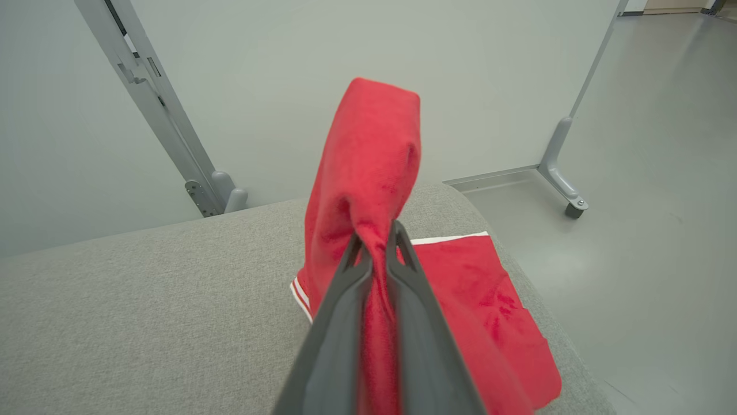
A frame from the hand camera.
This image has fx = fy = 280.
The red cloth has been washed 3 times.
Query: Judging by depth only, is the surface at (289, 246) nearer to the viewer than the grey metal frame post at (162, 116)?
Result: yep
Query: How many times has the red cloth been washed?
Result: 3 times
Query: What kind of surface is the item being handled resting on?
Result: A grey fabric-covered surface
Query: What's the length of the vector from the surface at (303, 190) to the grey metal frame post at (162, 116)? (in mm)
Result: about 321 millimeters
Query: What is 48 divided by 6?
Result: 8
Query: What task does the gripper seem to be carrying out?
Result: Picking up or folding a cloth
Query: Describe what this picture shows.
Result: A gripper with two dark fingers pinches and lifts part of a red cloth with white edging above a grey fabric surface, with a pale panel and a smooth grey floor behind.
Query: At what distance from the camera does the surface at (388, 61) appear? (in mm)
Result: about 530 millimeters
